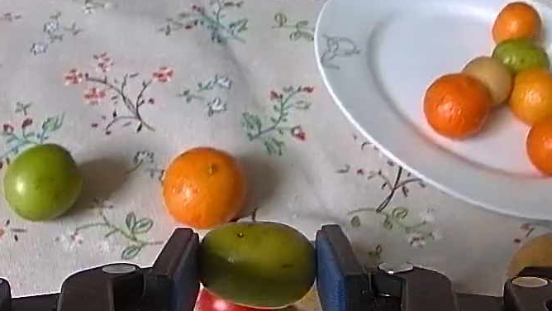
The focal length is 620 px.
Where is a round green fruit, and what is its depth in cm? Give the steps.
Pixel: (41, 181)
Edge pixels: (25, 149), (59, 217)
Size in the image = √((59 − 25)² + (217 − 149)²) = 76 px
Actual size ≈ 3.0 cm
Distance = focal length × actual size / size in the image = 620 × 3.0 / 76 = 24.5 cm
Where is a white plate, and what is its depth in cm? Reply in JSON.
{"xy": [361, 51], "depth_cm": 32.9}
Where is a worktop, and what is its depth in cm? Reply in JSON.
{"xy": [178, 17], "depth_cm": 34.7}
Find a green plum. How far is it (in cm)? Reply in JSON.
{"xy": [256, 264], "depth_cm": 14.3}
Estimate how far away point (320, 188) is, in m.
0.270
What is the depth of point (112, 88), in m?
0.302
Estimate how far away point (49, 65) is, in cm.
30.7
